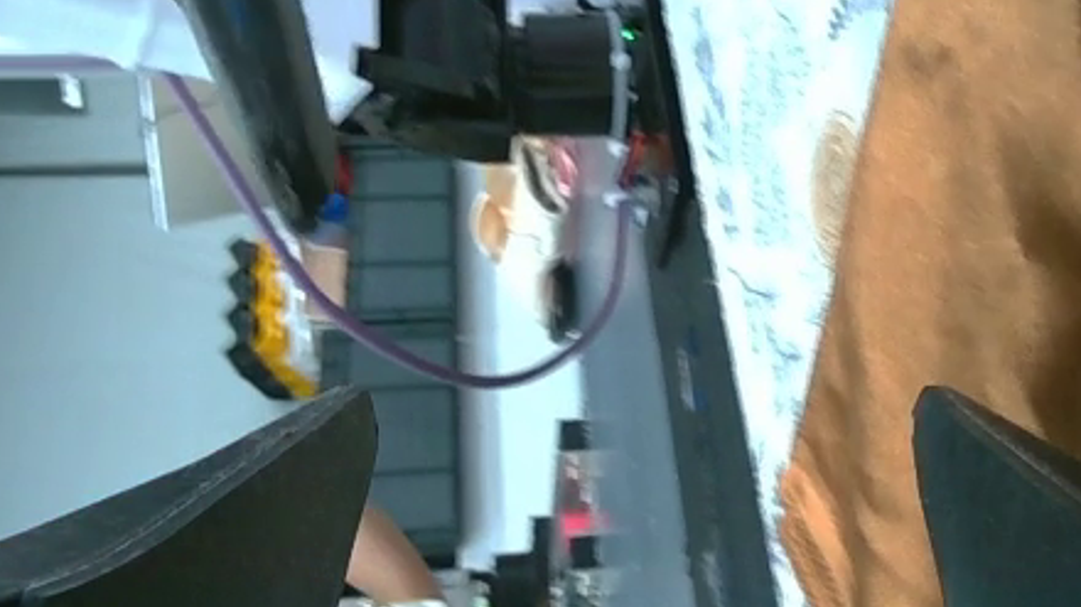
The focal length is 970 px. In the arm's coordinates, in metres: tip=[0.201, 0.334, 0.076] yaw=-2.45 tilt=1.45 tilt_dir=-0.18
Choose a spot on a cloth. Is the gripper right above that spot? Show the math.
Cloth: at (974, 261)
Spot straight below the gripper: (1001, 398)
Gap right in the picture ~ -0.006 m
Gap up in the picture ~ 0.024 m
Picture right, in the arm's axes = (cos(yaw), sin(yaw)) = (cos(-2.45), sin(-2.45)) = (-0.770, -0.638)
Picture up, in the arm's axes = (-sin(yaw), cos(yaw)) = (0.638, -0.770)
Move = gap right * picture right + gap up * picture up = -0.006 * (-0.770, -0.638) + 0.024 * (0.638, -0.770) = (0.020, -0.015) m
Target = tip + move = (0.201, 0.334) + (0.020, -0.015) = (0.221, 0.319) m
Distance to move = sqrt(0.020**2 + (-0.015)**2) = 0.025 m
Lined up (within 0.02 m)? 0.025 >= 0.02, so no
